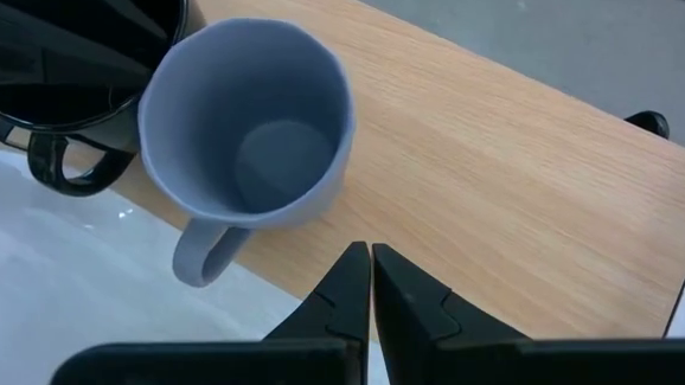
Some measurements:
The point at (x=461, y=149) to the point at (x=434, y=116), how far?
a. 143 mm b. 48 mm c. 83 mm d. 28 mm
d.
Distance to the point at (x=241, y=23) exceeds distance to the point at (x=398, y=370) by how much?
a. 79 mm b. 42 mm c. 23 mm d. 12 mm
a.
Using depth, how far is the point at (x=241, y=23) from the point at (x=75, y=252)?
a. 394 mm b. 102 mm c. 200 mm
c.
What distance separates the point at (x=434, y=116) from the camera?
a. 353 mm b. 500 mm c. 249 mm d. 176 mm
c.
